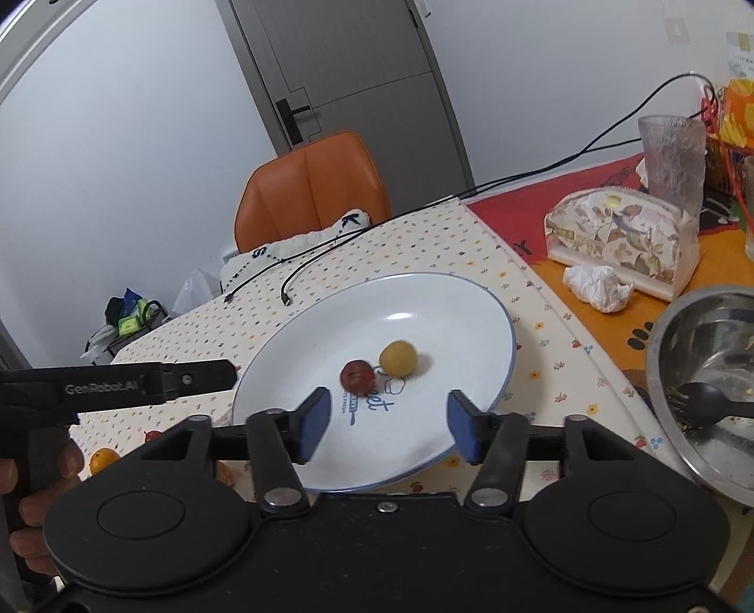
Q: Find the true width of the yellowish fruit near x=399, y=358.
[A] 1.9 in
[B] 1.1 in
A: [B]
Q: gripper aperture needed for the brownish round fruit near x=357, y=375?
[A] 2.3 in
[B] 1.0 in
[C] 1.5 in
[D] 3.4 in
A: [B]
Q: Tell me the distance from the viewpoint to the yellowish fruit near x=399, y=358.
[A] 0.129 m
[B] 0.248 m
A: [B]
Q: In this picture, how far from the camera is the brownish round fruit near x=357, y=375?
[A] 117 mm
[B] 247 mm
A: [B]
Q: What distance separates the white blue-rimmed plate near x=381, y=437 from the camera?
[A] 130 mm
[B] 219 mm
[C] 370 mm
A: [B]
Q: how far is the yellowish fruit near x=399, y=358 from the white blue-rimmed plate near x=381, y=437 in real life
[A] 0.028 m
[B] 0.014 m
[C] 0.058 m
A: [C]
